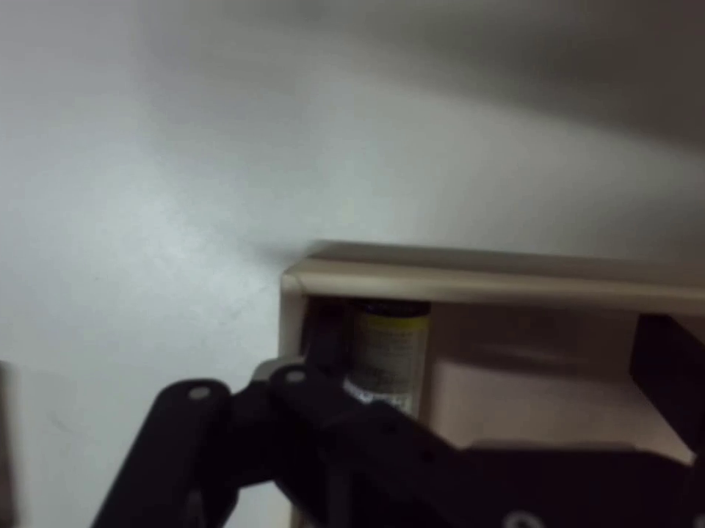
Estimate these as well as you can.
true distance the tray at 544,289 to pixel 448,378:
5 cm
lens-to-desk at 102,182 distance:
18 cm
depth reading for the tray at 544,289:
16 cm
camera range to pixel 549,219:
17 cm
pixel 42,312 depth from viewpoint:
19 cm
